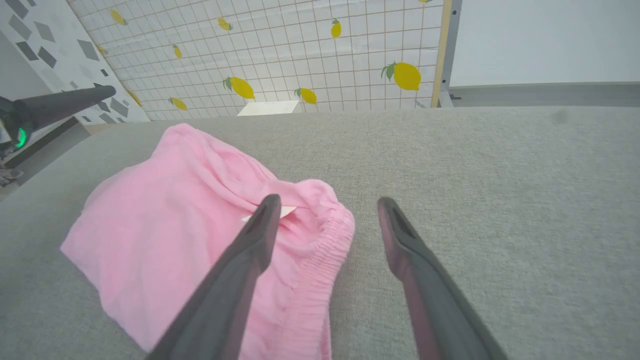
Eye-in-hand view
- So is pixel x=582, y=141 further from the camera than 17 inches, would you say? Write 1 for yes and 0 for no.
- 0
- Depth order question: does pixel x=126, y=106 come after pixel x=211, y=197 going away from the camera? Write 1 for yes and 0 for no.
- 1
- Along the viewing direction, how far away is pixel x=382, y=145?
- 10.0 inches
